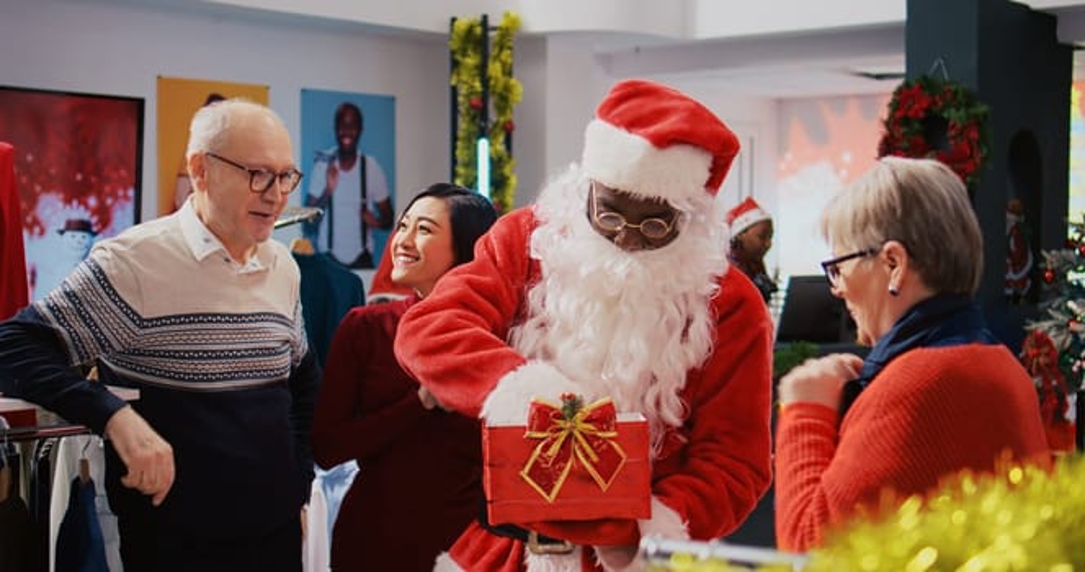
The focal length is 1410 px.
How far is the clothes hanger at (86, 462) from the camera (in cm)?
285.7
